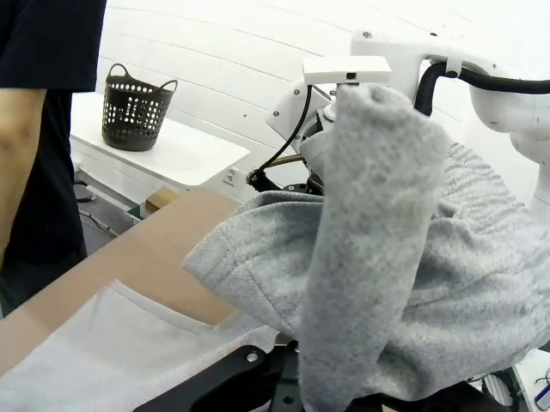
closer one? the spot at (119, 176) / the spot at (435, 104) Answer: In the depth comparison of the spot at (119, 176) and the spot at (435, 104), the closer one is the spot at (435, 104).
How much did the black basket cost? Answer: I can't tell the basket's price from the photo.
Which is more close to camera, the spot at (143, 73) or the grey cloth @ (379, 258)? Answer: Of the spot at (143, 73) and the grey cloth @ (379, 258), the one in front from the camera's view is the grey cloth @ (379, 258).
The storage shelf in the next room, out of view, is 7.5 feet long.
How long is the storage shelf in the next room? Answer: The storage shelf is 7.5 feet long.
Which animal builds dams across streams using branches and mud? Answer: The beaver.
Not the pixel distance, the real one: how far is the grey cloth @ (379, 258) from the spot at (435, 104)? Answer: distance from the grey cloth @ (379, 258) to the spot at (435, 104) is roughly 1793 mm
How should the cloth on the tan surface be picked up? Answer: Pinch an edge and lift gently.
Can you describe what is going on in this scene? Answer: A piece of grey fabric is held up close to the camera, with white robot equipment behind it. Another light-coloured cloth lies on a tan surface below. A person in dark clothes stands at the left, and a black basket sits on a white table in the background.
